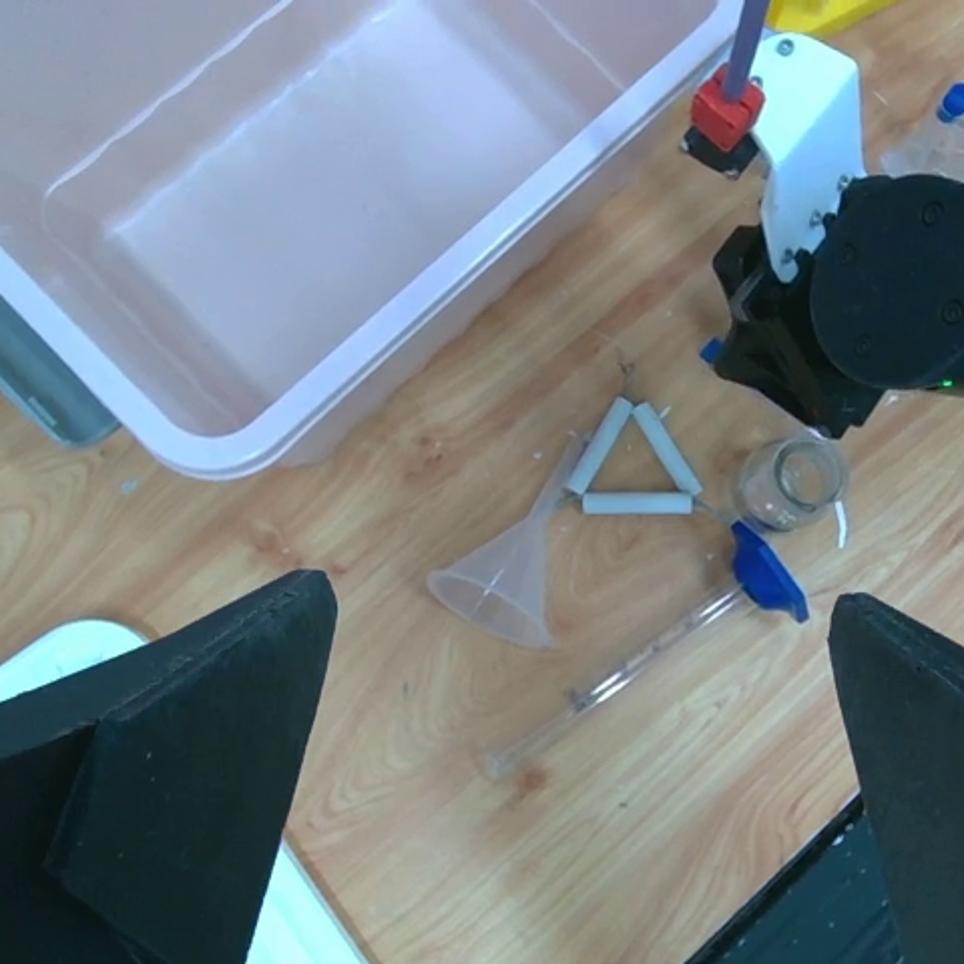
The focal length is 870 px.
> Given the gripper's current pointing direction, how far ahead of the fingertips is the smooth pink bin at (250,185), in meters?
0.329 m
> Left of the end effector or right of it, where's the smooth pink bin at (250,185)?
left
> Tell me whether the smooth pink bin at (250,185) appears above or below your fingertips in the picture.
above
